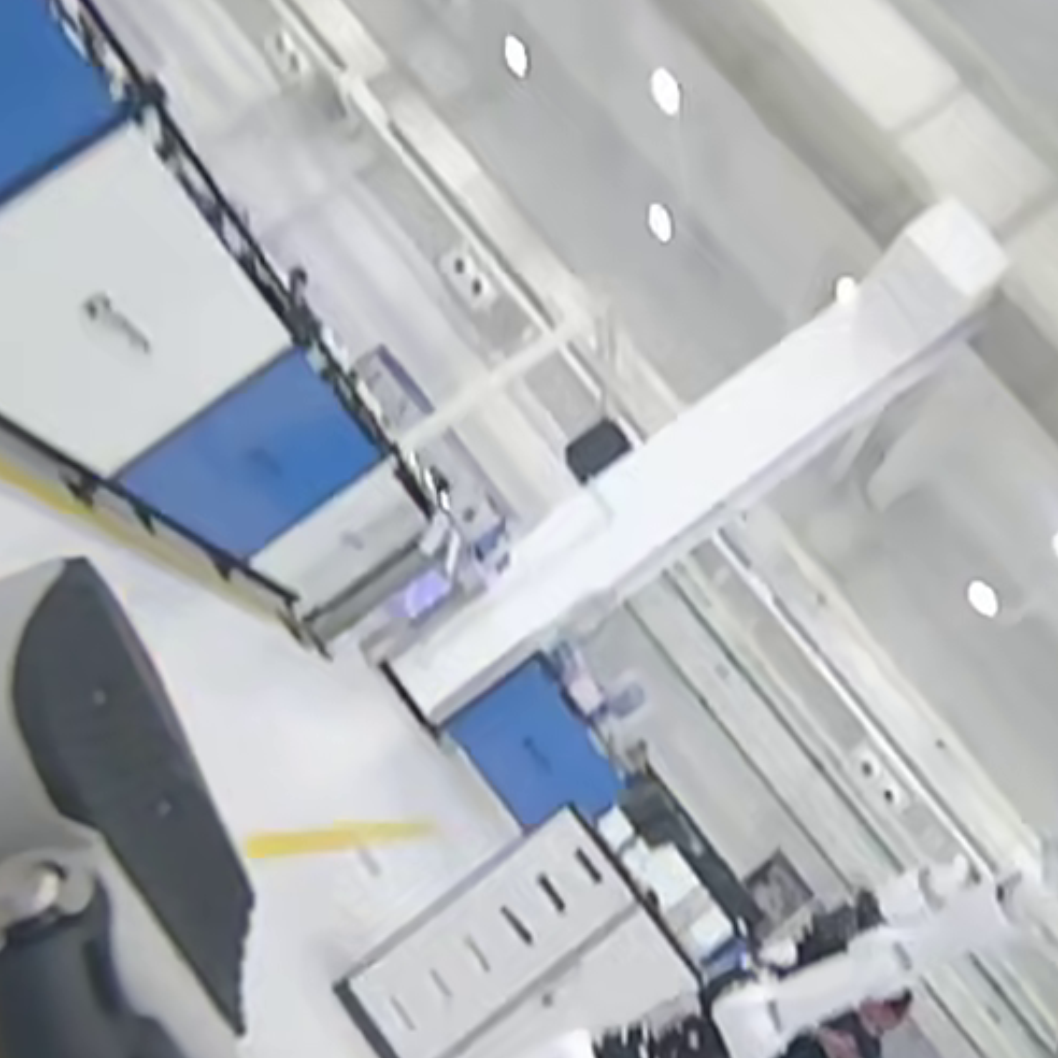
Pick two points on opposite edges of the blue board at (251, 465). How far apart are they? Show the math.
Actual span ~ 91.9 cm
Edges: (174, 523), (338, 401)
Span in pixels = sqrt((338 - 174)**2 + (523 - 401)**2) = 204 px
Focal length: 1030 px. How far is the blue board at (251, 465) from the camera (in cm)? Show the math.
Depth = focal length * actual span / span in pixels = 1030 * 91.9 / 204 = 464.0 cm
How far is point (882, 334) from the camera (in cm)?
561.6
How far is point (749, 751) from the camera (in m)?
7.609
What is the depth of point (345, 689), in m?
5.655
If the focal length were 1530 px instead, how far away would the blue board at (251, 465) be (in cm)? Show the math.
Depth = focal length * actual span / span in pixels = 1530 * 91.9 / 204 = 689.2 cm
